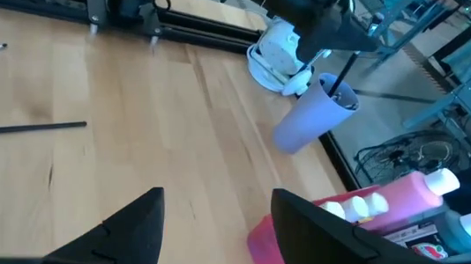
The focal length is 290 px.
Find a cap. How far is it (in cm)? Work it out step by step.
Pixel: (441, 180)
Endpoints: (437, 171), (446, 192)
Size in the image = sqrt((446 - 437)^2 + (192 - 171)^2) = 23 px
True size ≈ 2.8 cm
Depth = focal length * true size / size in the image = 290 * 2.8 / 23 = 35.3 cm
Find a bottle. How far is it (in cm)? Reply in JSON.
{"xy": [412, 194], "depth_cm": 35.8}
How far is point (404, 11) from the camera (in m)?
3.149
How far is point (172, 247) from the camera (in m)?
0.332
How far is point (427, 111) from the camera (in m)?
2.689
